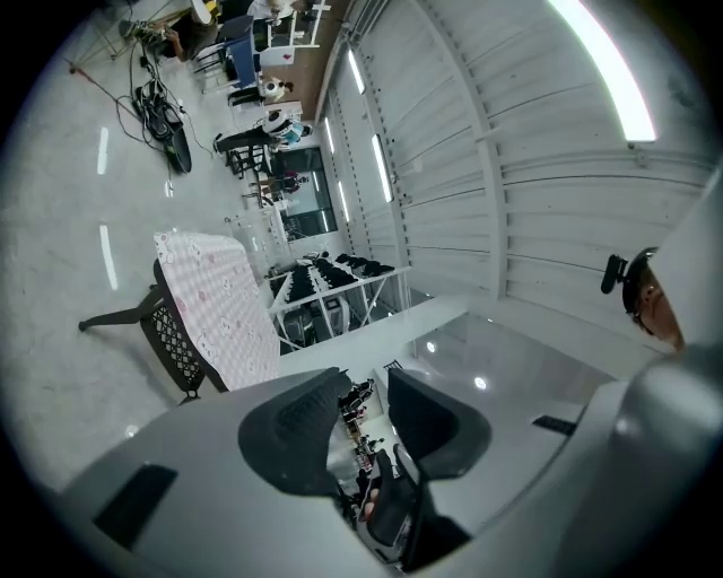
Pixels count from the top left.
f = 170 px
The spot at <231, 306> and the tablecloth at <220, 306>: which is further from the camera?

The spot at <231, 306>

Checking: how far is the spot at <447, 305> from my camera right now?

Approx. 1.78 m

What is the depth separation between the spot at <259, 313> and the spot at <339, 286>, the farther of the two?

Approx. 0.70 m

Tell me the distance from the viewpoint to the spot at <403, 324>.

Approx. 1.65 m

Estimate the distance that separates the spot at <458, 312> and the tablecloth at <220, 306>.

Approx. 1.98 m

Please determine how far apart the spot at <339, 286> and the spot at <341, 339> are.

Approx. 0.50 m

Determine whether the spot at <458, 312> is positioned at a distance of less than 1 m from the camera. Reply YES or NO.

NO

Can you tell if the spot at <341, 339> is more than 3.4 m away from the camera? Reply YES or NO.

NO

